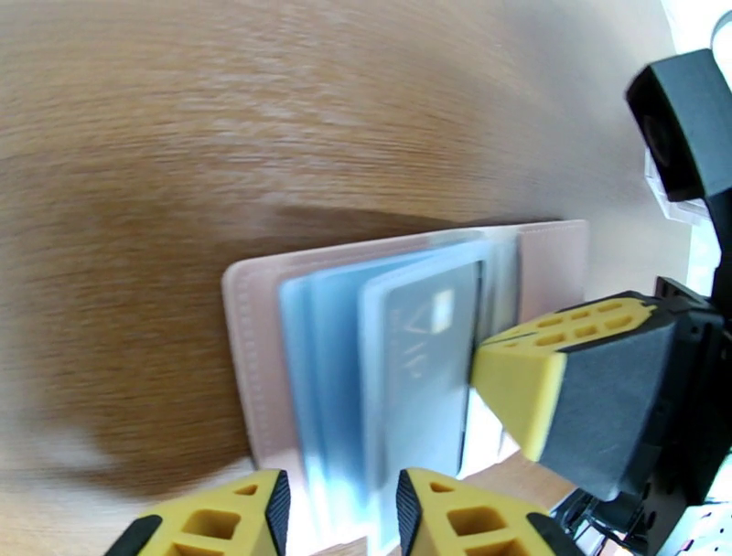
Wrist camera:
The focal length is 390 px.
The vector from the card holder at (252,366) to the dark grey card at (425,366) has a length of 5 cm.
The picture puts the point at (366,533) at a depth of 12 cm.
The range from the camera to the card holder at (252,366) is 9 cm.
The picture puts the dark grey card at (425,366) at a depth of 10 cm.
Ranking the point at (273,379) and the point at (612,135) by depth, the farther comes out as the point at (612,135).
